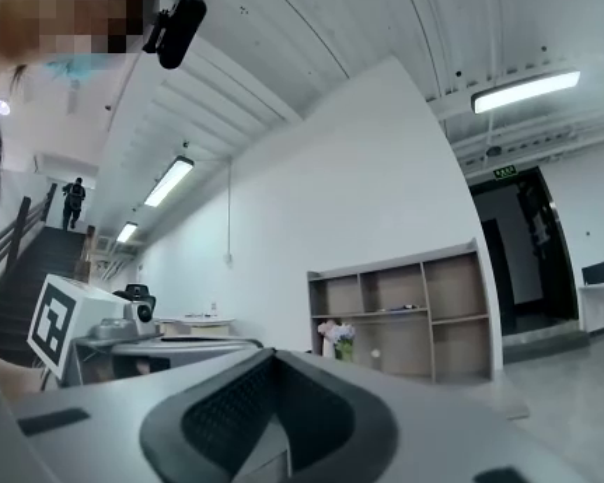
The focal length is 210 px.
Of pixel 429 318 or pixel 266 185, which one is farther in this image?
pixel 266 185

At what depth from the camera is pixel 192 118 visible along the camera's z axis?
5.854 ft

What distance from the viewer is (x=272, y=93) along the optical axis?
61.97 inches

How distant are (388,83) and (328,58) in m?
0.53

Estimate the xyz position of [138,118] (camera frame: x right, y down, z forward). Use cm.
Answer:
(-140.0, -109.3, 139.2)

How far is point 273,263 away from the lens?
164.3 cm

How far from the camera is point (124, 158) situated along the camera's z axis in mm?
2010

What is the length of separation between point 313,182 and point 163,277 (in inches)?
118.32

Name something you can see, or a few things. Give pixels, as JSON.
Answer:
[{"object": "green sign", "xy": [503, 171]}]

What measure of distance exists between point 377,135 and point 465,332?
127.7cm

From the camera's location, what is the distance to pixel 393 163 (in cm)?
122.8

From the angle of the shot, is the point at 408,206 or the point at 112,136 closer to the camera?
the point at 408,206

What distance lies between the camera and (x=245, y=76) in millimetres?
1385

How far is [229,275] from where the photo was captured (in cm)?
197.5

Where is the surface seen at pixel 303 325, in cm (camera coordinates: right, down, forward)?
(1.3, 56.9, 136.9)

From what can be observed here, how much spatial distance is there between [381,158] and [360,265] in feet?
2.28

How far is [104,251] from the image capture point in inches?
157.49

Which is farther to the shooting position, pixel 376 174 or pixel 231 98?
pixel 231 98
